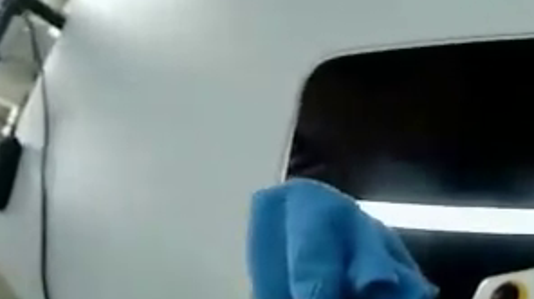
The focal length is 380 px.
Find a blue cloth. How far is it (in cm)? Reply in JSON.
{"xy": [323, 258], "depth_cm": 10.7}
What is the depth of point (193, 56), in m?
0.251
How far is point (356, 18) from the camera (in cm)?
18.8
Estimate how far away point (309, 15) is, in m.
0.207
